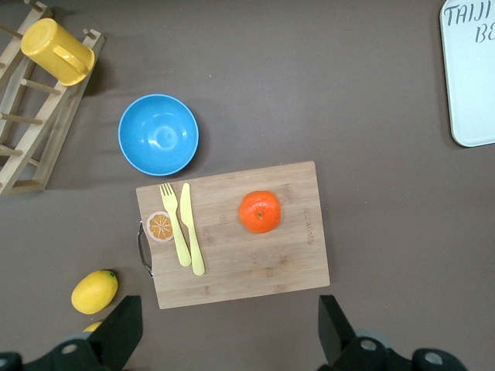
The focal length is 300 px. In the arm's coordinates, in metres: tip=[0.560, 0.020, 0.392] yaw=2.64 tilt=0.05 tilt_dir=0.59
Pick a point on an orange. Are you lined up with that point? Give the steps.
Orange: pixel (260, 212)
Going straight down, the gripper lands at: (248, 198)
Gap right in the image ≈ 0.018 m
Gap up in the image ≈ -0.021 m
Image right, in the arm's axes = (cos(yaw), sin(yaw)) = (cos(2.64), sin(2.64)) = (-0.877, 0.481)
Image up, in the arm's axes = (-sin(yaw), cos(yaw)) = (-0.481, -0.877)
Move = gap right × image right + gap up × image up = 0.018 × (-0.877, 0.481) + (-0.021) × (-0.481, -0.877) = (-0.006, 0.027) m
New position = tip + move = (0.560, 0.020) + (-0.006, 0.027) = (0.554, 0.047) m
Distance to move = √((-0.006)² + 0.027²) = 0.028 m
Lined up (within 0.02 m)? 0.028 ≥ 0.02, so no
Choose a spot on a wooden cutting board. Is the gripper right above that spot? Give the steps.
Wooden cutting board: pixel (248, 264)
Going straight down, the gripper lands at: (248, 198)
Gap right in the image ≈ -0.005 m
Gap up in the image ≈ -0.133 m
Image right, in the arm's axes = (cos(yaw), sin(yaw)) = (cos(2.64), sin(2.64)) = (-0.877, 0.481)
Image up, in the arm's axes = (-sin(yaw), cos(yaw)) = (-0.481, -0.877)
Move = gap right × image right + gap up × image up = -0.005 × (-0.877, 0.481) + (-0.133) × (-0.481, -0.877) = (0.068, 0.114) m
New position = tip + move = (0.560, 0.020) + (0.068, 0.114) = (0.628, 0.134) m
Distance to move = √(0.068² + 0.114²) = 0.133 m
Lined up (within 0.02 m)? 0.133 ≥ 0.02, so no
